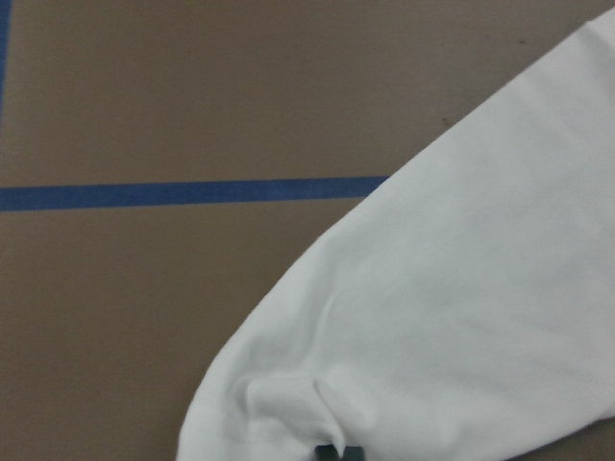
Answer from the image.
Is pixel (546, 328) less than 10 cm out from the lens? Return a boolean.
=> False
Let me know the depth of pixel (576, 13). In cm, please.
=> 25.6 cm
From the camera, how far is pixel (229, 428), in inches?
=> 6.4 in
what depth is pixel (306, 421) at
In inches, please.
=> 6.6 in
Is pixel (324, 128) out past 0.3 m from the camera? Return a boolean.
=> False
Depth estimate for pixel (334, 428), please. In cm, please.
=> 16.7 cm
